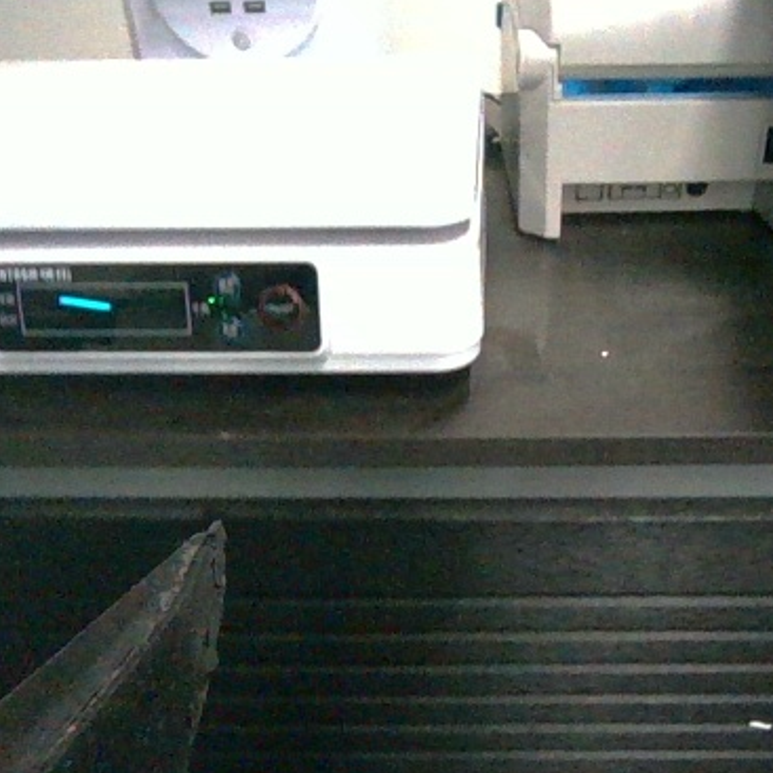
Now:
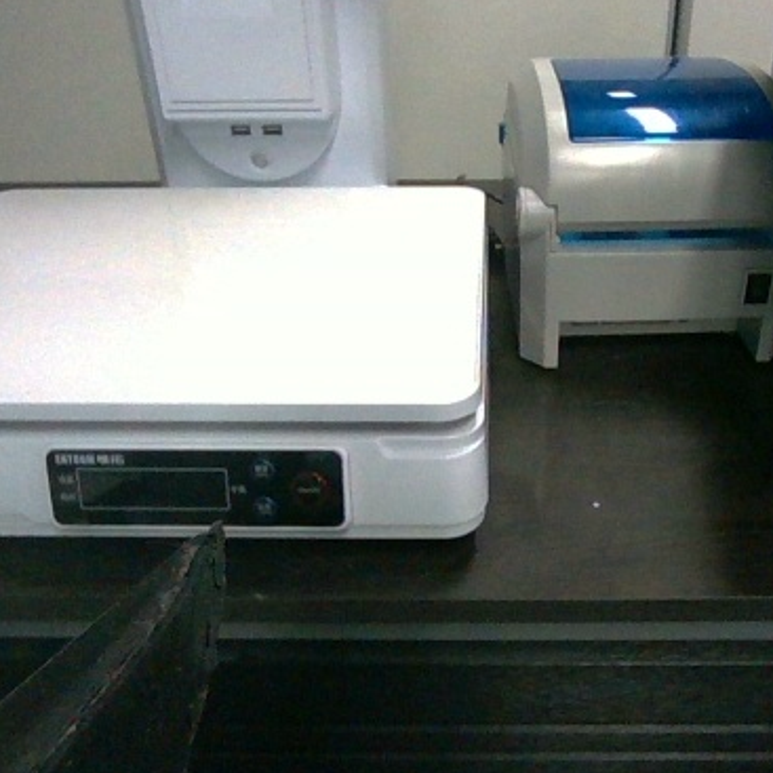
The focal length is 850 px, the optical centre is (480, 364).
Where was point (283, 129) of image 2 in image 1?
[266, 5]
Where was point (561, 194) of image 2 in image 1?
[564, 31]
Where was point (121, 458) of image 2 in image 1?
[67, 272]
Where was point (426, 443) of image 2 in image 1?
[414, 253]
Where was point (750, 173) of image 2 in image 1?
[770, 9]
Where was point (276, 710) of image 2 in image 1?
[248, 577]
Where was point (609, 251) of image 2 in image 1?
[616, 102]
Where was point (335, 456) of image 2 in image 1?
[310, 268]
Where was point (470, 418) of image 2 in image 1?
[464, 224]
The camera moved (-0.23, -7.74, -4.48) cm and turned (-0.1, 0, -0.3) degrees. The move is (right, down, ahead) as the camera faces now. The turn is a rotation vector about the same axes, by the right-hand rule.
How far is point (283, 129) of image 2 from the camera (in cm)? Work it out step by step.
Same point in image 1: (266, 5)
Lens distortion: small
With the camera's turn undone = (266, 5) rotated by (0.1, 0, 0.3) degrees = (268, 2)
Disparity in y = 2 - 129 = -127 px
Pixels from centre = 2 - 364 = -362 px
Depth = (focal length × move down - pixels from centre × move ahead) / disparity = (850 × (-7.74) - (-362) × (-4.48)) / (-127) = (-6579 - 1621.76) / (-127) = -8200.76 / (-127) = 64.6 cm
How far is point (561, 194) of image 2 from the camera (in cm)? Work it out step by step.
Same point in image 1: (564, 31)
Lens distortion: small
With the camera's turn undone = (564, 31) rotated by (0.1, 0, 0.3) degrees = (566, 30)
Disparity in y = 30 - 194 = -164 px
Pixels from centre = 30 - 364 = -334 px
Depth = (focal length × move down - pixels from centre × move ahead) / disparity = (850 × (-7.74) - (-334) × (-4.48)) / (-164) = (-6579 - 1496.32) / (-164) = -8075.32 / (-164) = 49.2 cm
